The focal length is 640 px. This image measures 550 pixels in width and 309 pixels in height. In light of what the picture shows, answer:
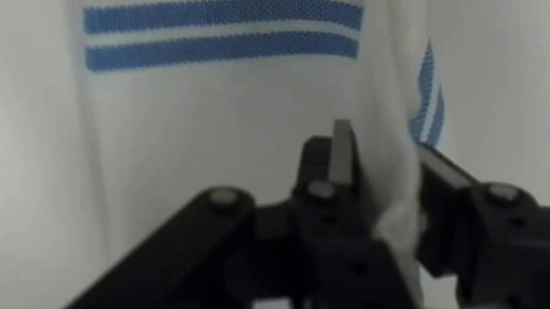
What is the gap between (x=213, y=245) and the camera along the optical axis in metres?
0.112

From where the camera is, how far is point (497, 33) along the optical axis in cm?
27.6

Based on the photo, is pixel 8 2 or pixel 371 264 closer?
pixel 371 264

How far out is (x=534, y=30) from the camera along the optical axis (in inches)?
10.91

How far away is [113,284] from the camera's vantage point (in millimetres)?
101

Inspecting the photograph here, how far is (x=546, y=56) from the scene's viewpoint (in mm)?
281

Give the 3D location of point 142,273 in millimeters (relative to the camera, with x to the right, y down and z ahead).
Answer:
(-21, 19, 103)

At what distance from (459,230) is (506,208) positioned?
16 millimetres

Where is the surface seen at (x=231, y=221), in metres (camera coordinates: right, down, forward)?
(-0.008, 0.012, 0.120)

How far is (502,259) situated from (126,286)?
6.4 cm

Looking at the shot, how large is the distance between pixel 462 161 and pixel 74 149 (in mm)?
169

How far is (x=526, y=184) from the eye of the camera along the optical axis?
298 millimetres

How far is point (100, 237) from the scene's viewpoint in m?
0.280

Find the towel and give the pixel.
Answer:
(226, 127)

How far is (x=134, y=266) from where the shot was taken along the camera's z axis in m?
0.105

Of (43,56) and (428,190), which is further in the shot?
(43,56)

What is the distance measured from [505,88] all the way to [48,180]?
0.200m
